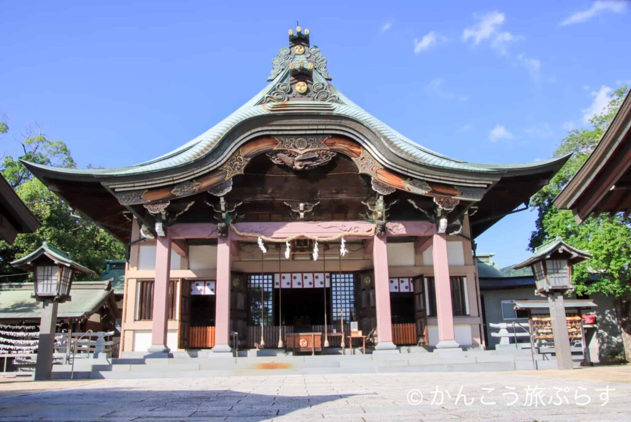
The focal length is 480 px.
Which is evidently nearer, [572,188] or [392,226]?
[572,188]

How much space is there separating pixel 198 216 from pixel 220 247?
170 cm

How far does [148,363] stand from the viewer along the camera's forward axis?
1236 centimetres

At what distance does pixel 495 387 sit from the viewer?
6.64 m

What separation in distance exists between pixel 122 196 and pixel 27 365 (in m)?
9.69

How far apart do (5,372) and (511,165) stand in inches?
818

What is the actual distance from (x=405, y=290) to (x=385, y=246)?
120 inches

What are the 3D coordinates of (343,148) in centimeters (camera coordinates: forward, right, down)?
(1426, 83, -184)

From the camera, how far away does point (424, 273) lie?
16328 mm

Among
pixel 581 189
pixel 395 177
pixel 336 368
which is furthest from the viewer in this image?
pixel 395 177

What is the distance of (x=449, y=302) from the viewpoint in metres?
13.8

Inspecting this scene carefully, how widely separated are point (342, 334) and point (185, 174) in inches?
265

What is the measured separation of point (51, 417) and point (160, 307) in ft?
30.7

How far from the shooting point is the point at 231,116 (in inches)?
618

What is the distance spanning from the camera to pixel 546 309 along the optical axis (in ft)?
60.1

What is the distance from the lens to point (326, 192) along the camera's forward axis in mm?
15375

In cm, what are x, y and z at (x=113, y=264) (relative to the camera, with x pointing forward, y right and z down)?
(2533, -1067, 281)

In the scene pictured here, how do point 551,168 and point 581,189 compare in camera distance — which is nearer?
point 581,189

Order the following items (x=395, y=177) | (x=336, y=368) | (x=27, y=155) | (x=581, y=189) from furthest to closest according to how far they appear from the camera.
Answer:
(x=27, y=155) > (x=395, y=177) > (x=336, y=368) > (x=581, y=189)

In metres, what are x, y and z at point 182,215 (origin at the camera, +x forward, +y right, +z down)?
(15.26, -4.24, 0.13)

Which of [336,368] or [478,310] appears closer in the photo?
[336,368]

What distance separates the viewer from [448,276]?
554 inches

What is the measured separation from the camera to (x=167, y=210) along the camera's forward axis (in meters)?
14.3
